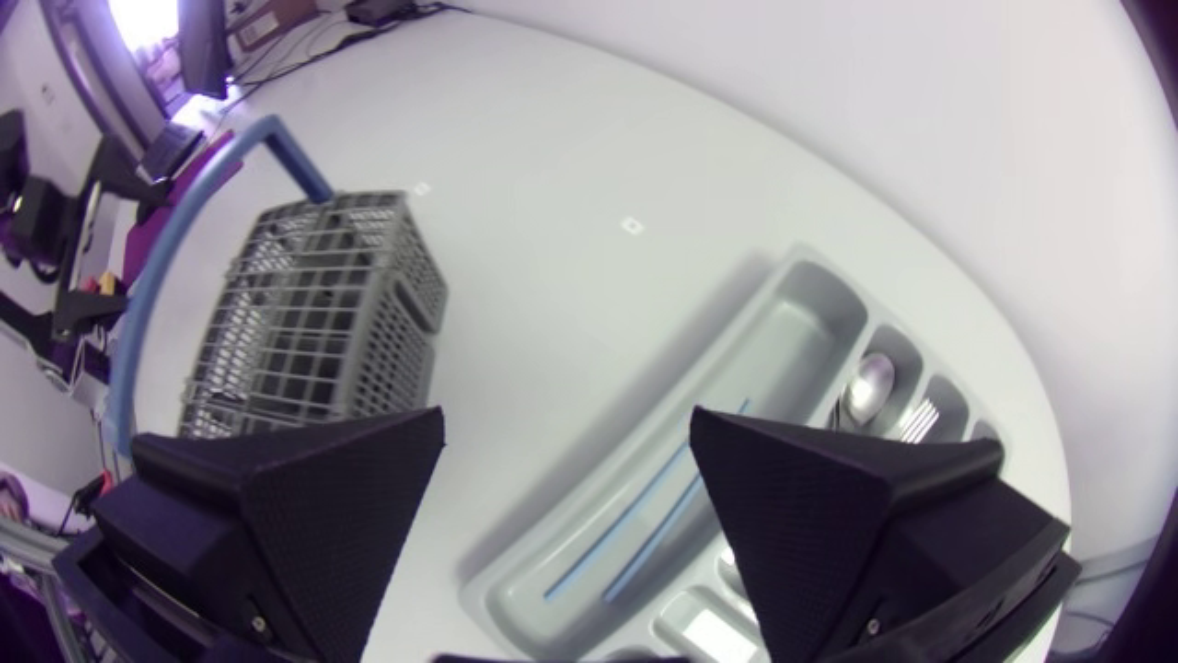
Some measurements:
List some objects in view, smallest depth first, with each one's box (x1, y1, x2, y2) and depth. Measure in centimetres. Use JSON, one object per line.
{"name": "gray dishwasher cutlery basket", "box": [180, 192, 447, 438], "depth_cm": 21.3}
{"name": "gray cutlery tray", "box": [462, 249, 998, 663], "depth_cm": 24.2}
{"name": "silver fork", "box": [898, 398, 941, 444], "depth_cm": 24.5}
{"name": "silver spoon", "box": [836, 352, 895, 427], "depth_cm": 26.1}

